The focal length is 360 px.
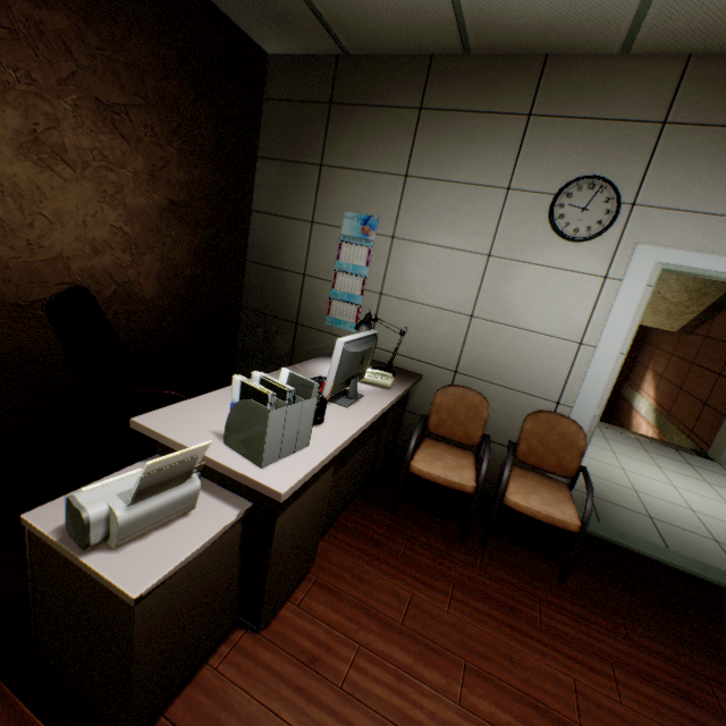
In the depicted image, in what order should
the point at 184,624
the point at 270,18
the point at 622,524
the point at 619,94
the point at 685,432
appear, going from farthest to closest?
the point at 685,432
the point at 622,524
the point at 270,18
the point at 619,94
the point at 184,624

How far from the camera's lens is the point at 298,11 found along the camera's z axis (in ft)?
8.46

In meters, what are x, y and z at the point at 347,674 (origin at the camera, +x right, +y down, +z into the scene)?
(-0.07, 1.37, 1.59)

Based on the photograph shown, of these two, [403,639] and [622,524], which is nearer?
[403,639]

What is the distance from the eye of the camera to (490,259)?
112 inches

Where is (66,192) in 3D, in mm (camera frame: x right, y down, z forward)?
(-1799, -1035, 2201)

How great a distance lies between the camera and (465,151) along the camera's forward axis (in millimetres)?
2779

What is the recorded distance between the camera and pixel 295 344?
371 cm

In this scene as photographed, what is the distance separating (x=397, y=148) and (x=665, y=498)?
4.33m

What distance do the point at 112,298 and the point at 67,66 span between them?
135 cm

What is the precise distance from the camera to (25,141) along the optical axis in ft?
6.47

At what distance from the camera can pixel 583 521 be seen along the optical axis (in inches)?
89.3

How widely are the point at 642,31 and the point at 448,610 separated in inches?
137

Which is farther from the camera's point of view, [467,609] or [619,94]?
[619,94]

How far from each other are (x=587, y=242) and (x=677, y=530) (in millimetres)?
2718

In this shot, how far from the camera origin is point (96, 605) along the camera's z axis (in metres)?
1.13

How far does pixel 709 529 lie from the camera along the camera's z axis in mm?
3354

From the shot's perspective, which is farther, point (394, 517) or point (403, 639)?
point (394, 517)

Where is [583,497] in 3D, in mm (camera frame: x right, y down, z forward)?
(2098, 1278, 3451)

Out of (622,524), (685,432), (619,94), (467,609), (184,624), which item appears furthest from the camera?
(685,432)

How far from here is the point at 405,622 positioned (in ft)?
6.17

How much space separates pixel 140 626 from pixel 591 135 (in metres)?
3.50

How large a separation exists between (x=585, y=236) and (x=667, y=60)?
3.55 ft
